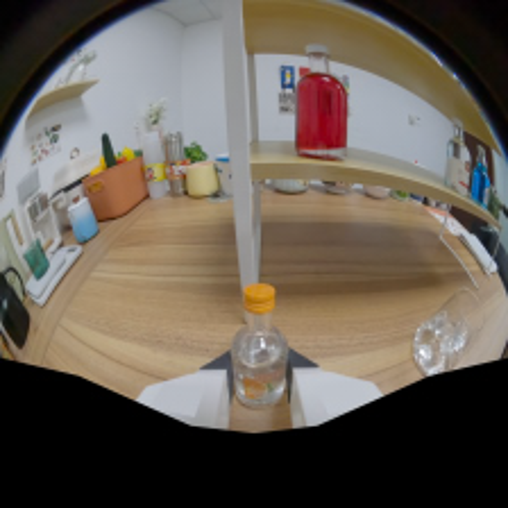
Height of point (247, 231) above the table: 112 mm.
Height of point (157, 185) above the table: 46 mm.
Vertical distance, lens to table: 179 mm.
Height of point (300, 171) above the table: 153 mm.
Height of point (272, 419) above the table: 0 mm.
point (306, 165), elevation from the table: 157 mm.
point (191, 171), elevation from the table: 79 mm.
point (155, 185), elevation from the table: 47 mm.
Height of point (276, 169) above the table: 154 mm.
